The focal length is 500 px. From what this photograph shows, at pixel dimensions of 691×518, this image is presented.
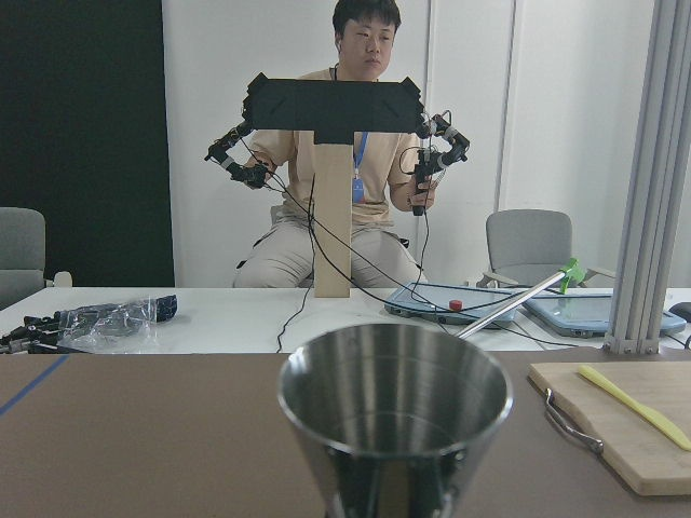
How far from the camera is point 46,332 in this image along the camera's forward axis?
35.44 inches

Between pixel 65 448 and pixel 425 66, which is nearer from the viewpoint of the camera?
pixel 65 448

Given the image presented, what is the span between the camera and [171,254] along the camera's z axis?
2.460 metres

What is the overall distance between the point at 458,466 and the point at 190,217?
245.4 centimetres

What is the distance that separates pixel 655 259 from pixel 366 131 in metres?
0.734

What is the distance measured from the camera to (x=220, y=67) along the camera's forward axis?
237.6cm

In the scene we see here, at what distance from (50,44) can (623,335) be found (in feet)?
8.181

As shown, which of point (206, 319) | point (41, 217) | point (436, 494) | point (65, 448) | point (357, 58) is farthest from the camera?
point (41, 217)

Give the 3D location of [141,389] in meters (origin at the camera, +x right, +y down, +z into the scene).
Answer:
(-0.242, 0.151, 0.595)

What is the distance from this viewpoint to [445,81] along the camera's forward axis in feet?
8.161

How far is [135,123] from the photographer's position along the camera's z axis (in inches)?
91.15

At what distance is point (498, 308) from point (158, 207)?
6.025ft

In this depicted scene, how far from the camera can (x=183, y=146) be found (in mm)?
2433

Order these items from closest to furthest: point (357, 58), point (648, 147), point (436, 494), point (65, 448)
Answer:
point (436, 494), point (65, 448), point (648, 147), point (357, 58)

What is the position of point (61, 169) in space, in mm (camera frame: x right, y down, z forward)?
(-1316, -425, 2314)

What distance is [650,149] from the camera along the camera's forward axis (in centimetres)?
65.5

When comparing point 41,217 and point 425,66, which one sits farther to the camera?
point 425,66

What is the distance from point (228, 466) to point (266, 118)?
93.2 centimetres

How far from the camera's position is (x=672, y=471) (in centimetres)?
43.3

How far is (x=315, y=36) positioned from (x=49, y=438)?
7.485ft

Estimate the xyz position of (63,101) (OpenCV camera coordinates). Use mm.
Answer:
(-1275, -721, 2256)

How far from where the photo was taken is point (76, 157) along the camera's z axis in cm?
231.1

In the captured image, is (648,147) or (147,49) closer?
(648,147)
